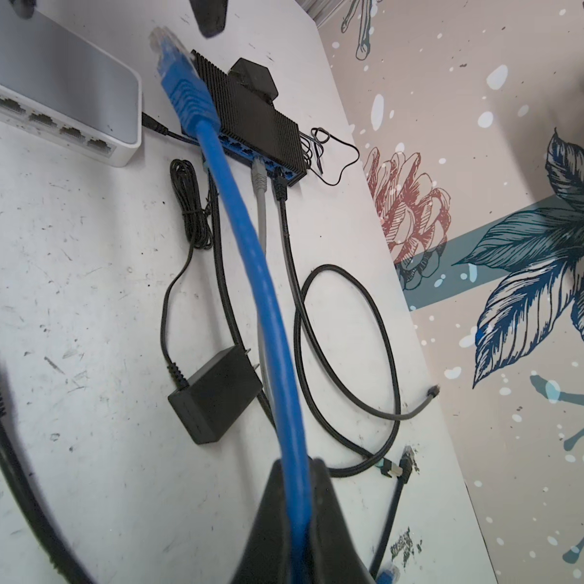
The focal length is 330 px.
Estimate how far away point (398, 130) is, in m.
0.624
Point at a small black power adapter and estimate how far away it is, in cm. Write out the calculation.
Pixel: (221, 390)
Endpoints: (197, 371), (238, 417)
Apparent span = √((238 - 197)² + (417 - 371)²) = 62 px
Real span ≈ 3.7 cm
Depth = focal length · real span / apparent span = 330 · 3.7 / 62 = 19.7 cm
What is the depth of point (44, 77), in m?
0.186
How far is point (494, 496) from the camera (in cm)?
51.3
